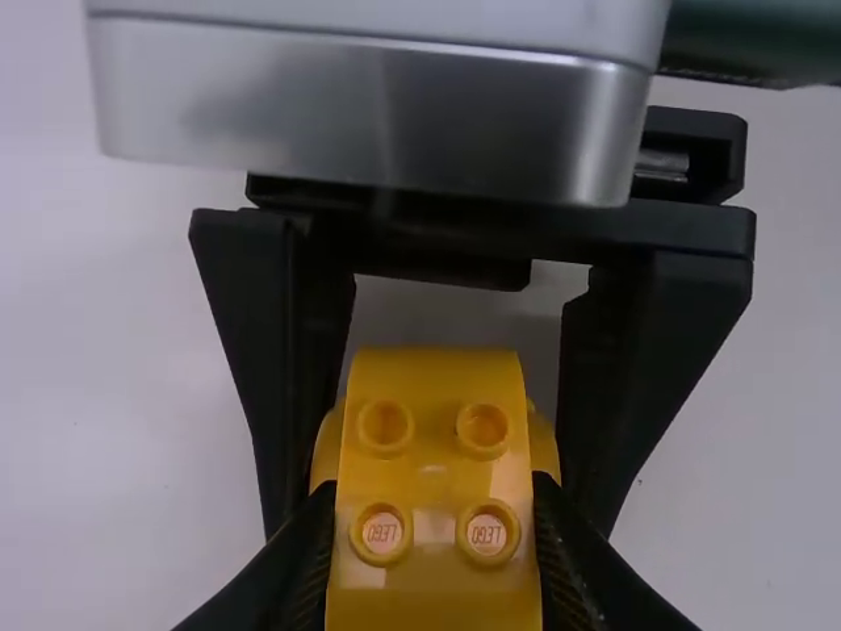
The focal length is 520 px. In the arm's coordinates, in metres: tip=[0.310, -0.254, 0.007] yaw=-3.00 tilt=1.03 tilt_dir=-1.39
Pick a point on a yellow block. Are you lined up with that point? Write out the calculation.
Yellow block: pixel (434, 448)
Spot straight below the gripper: (434, 506)
Offset right in the image ≈ 0.001 m
Offset up in the image ≈ 0.007 m
Image right, in the arm's axes = (cos(yaw), sin(yaw)) = (cos(-3.00), sin(-3.00)) = (-0.990, -0.141)
Image up, in the arm's axes = (-sin(yaw), cos(yaw)) = (0.141, -0.990)
Move = offset right × image right + offset up × image up = 0.001 × (-0.990, -0.141) + 0.007 × (0.141, -0.990) = (0.000, -0.007) m
Goal = tip + move = (0.310, -0.254) + (0.000, -0.007) = (0.310, -0.261) m
Distance to move = √(0.000² + (-0.007)²) = 0.007 m
Lined up (within 0.02 m)? 0.007 < 0.02, so yes
